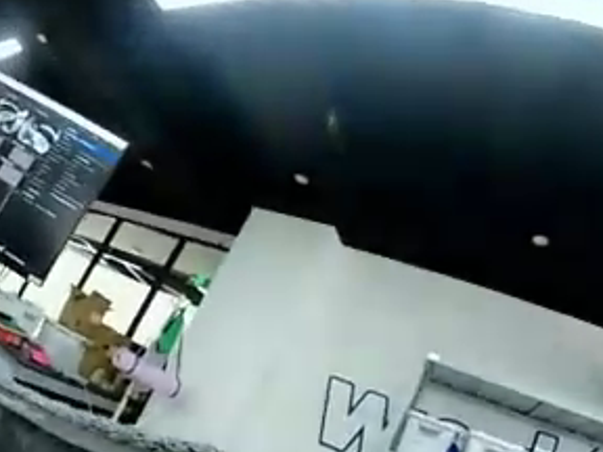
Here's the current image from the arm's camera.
Query: What depth would a depth sensor at the camera report for pixel (436, 164) in cm? Format: JSON
Result: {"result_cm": 243}
Query: Figure out whether pixel (160, 187) or pixel (248, 47) is nearer the camera. Format: JSON
Result: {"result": "pixel (248, 47)"}
Query: Compute the depth of pixel (589, 344) in camera coordinates. (Unit: cm) Format: JSON
Result: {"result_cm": 249}
Query: How far off is pixel (384, 354) from whoever took this picture in cm? Format: JSON
Result: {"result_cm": 283}
Query: Tell me how far into the scene pixel (461, 346) sits, measured from the camera. (Unit: cm) Format: JSON
Result: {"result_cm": 273}
Query: Looking at this photo, what's the depth of pixel (172, 413) in cm? Format: JSON
Result: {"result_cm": 273}
Query: I need the actual distance from pixel (461, 346) to pixel (589, 344), not the on-screen one. (Unit: cm) Format: JSON
Result: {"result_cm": 95}
